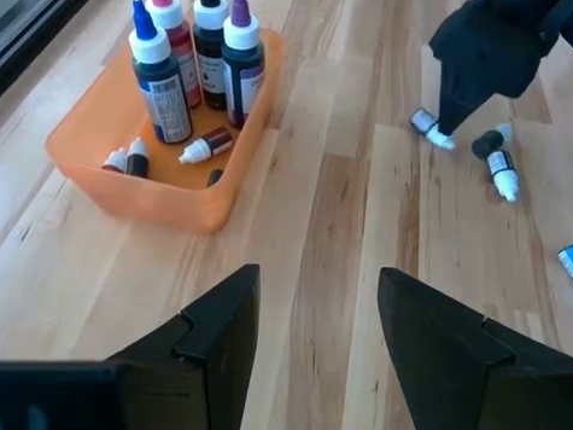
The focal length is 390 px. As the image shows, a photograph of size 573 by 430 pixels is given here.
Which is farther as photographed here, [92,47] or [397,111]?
[92,47]

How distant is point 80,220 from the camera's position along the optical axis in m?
0.308

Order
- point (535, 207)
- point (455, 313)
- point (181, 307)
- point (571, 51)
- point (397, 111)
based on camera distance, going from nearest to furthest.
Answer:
point (455, 313)
point (181, 307)
point (535, 207)
point (397, 111)
point (571, 51)

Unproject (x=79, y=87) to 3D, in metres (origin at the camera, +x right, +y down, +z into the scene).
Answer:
(-0.207, -0.127, 0.391)

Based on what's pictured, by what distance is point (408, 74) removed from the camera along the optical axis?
42.5 centimetres

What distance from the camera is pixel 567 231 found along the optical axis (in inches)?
12.51

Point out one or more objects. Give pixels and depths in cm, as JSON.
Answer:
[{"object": "orange tray", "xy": [165, 205], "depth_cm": 27.7}, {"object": "white cap", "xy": [442, 140], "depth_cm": 36.2}]

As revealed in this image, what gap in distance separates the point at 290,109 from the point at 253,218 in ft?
0.431

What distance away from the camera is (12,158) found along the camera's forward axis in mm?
338

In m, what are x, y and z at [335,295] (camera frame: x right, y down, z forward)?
(0.036, 0.058, 0.281)

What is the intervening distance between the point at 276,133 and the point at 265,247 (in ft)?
0.398

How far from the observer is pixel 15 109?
0.371 metres

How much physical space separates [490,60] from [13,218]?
356 millimetres

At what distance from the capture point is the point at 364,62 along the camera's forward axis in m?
0.433

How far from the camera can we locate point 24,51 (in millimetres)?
405

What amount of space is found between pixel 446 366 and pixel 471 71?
0.722 ft

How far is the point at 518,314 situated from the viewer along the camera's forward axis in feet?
0.909

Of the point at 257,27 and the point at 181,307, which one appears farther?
the point at 257,27
